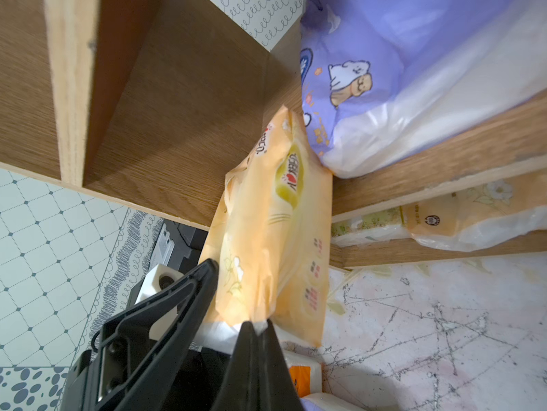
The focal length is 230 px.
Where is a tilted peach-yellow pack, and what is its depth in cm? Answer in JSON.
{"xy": [270, 232], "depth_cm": 10.5}
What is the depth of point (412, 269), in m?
0.26
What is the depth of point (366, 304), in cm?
28.7
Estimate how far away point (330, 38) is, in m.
0.13
